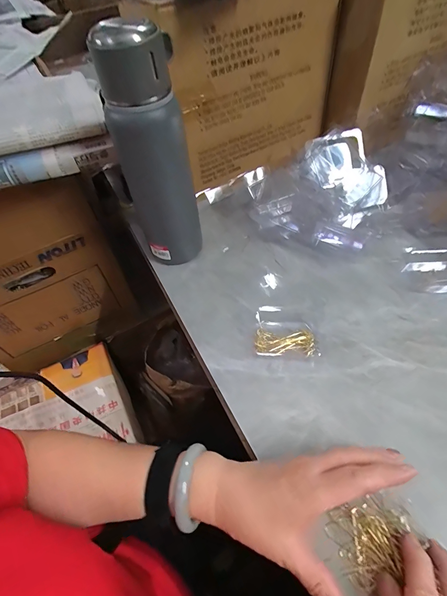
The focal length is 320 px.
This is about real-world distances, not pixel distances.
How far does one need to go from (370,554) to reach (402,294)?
0.954 ft

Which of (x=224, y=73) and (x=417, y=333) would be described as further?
(x=224, y=73)

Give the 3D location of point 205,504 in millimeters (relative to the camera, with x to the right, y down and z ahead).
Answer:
(-14, 165, 260)

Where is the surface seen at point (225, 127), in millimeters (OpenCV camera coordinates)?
(4, -267, 507)

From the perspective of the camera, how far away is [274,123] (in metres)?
0.548

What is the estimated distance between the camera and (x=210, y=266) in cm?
48.3

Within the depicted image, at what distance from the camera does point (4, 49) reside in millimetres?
790

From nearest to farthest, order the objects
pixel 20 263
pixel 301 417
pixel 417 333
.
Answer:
pixel 301 417 < pixel 417 333 < pixel 20 263

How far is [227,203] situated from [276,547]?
0.460m

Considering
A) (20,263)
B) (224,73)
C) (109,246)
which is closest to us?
(224,73)

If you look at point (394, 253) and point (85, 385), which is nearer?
point (394, 253)

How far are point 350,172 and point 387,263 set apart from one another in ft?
0.560

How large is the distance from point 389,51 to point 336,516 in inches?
24.34

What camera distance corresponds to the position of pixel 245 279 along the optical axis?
1.485ft

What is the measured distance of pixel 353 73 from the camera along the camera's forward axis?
50.8cm

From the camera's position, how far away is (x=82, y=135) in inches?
15.97

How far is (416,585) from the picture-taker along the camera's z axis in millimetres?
231

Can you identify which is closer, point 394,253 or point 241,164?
point 394,253

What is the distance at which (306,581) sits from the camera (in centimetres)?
22.8

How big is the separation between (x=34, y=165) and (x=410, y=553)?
0.552 m

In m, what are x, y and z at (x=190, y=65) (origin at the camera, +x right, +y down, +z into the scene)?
(-0.043, -0.300, 0.418)

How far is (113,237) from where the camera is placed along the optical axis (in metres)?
0.624

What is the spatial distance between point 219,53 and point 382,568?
0.578 m
